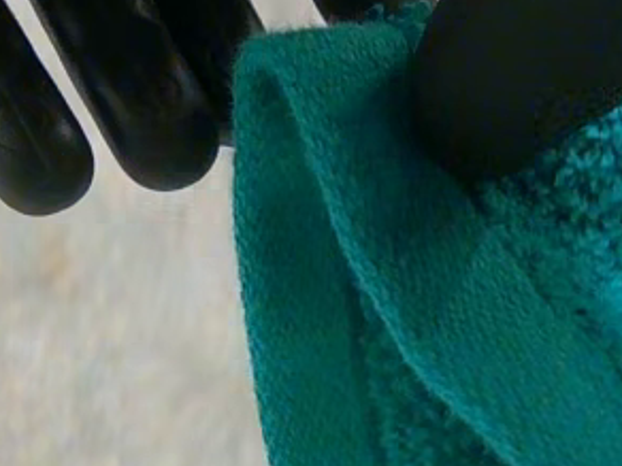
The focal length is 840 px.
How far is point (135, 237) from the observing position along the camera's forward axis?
715 millimetres

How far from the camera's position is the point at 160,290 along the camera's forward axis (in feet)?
2.355

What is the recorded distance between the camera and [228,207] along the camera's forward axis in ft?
2.410

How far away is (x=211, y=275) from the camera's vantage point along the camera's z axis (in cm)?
72.7

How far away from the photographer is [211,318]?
725 millimetres
